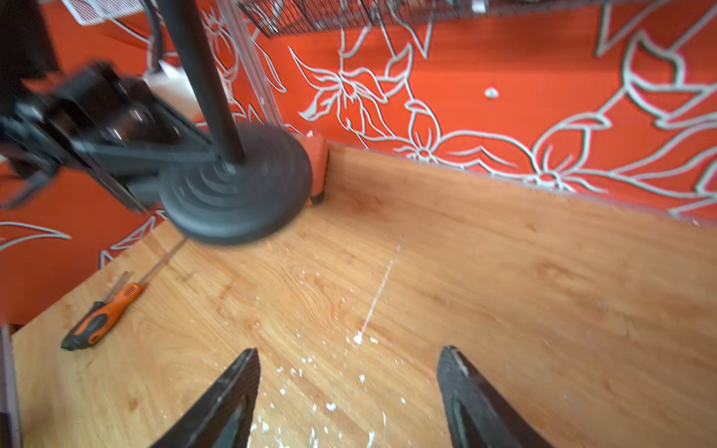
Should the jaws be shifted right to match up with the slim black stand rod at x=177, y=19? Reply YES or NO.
NO.
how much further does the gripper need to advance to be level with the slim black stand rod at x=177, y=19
87 mm.
